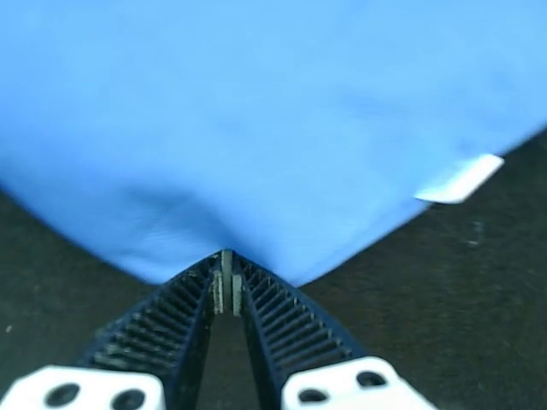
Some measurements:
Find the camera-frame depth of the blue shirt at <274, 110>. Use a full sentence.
Seen from the camera, the blue shirt at <274, 110> lies at a depth of 12.5 cm.
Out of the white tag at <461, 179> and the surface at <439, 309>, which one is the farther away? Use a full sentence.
For the white tag at <461, 179> versus the surface at <439, 309>, the deeper object is the surface at <439, 309>.
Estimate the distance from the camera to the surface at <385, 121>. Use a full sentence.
The surface at <385, 121> has a depth from the camera of 12.5 cm.
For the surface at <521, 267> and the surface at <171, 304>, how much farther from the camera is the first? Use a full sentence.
Seen from the camera, the surface at <521, 267> lies further off than the surface at <171, 304> by about 4.4 cm.
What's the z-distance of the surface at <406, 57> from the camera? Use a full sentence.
The range from the camera to the surface at <406, 57> is 12.1 cm.
